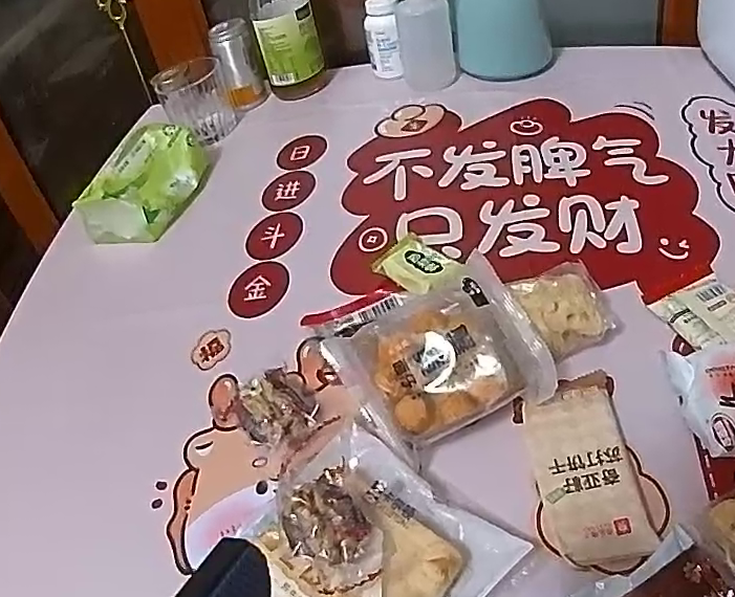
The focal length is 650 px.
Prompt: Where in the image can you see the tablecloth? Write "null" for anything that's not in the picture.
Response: (107, 390)

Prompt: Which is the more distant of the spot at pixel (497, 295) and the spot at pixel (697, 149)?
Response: The spot at pixel (697, 149).

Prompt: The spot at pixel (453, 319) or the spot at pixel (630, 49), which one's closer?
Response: The spot at pixel (453, 319).

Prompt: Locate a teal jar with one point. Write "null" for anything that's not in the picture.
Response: (501, 18)

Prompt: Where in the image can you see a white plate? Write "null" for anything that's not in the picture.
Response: null

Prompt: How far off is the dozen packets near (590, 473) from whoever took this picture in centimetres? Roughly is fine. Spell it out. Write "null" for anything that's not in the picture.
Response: Thirty-five centimetres.

